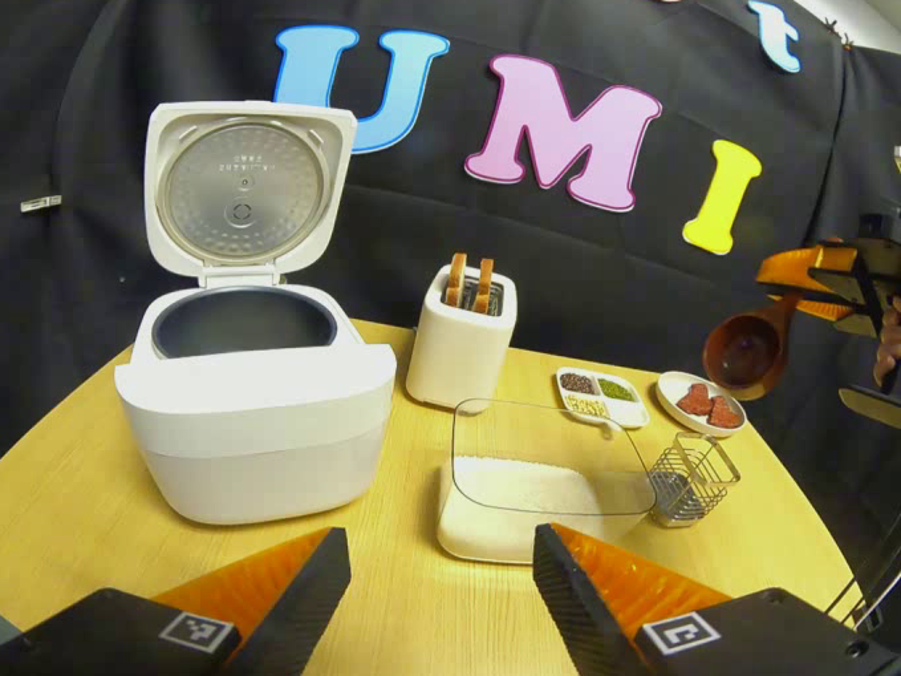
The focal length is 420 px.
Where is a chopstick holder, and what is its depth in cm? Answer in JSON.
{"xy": [461, 349], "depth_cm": 53.6}
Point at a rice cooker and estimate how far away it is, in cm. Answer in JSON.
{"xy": [255, 420], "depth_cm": 27.1}
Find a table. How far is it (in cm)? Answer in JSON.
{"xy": [408, 652], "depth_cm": 25.7}
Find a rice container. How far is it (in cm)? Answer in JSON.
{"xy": [543, 493], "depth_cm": 44.6}
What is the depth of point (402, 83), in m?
0.626
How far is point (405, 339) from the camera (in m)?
0.770
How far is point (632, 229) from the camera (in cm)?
75.1
